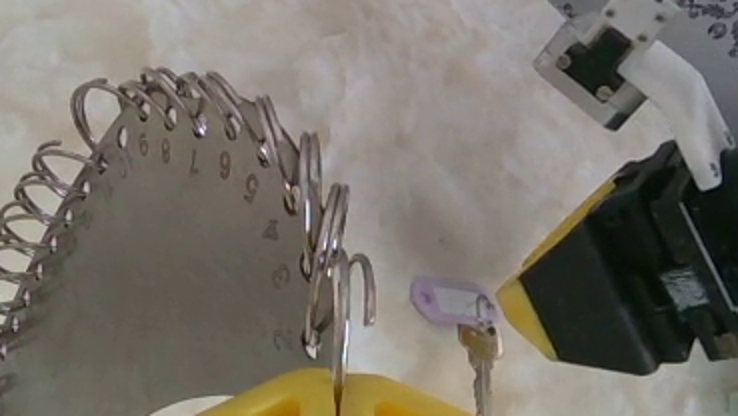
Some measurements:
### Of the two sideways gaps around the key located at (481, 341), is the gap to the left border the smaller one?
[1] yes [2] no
[2] no

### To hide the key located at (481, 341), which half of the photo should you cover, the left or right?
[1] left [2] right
[2] right

